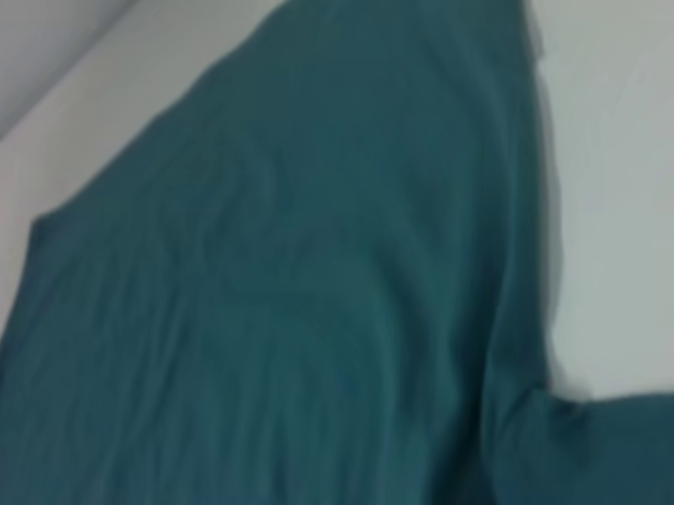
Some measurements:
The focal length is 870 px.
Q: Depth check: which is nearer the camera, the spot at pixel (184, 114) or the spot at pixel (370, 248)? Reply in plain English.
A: Between the spot at pixel (184, 114) and the spot at pixel (370, 248), the one that comes first in depth is the spot at pixel (370, 248).
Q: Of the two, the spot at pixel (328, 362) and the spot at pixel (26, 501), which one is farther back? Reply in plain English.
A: Between the spot at pixel (26, 501) and the spot at pixel (328, 362), the one that lies farther from the camera is the spot at pixel (26, 501).
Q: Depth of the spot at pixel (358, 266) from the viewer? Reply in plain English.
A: From the lens, the spot at pixel (358, 266) is about 40.8cm away.
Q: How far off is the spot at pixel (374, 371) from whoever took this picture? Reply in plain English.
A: The depth of the spot at pixel (374, 371) is 35.6cm.
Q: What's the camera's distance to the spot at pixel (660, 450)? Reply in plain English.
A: The depth of the spot at pixel (660, 450) is 24.7cm.
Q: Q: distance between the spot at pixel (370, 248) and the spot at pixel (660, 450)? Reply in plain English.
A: The spot at pixel (660, 450) lies at a distance from the spot at pixel (370, 248) of about 18.8cm.
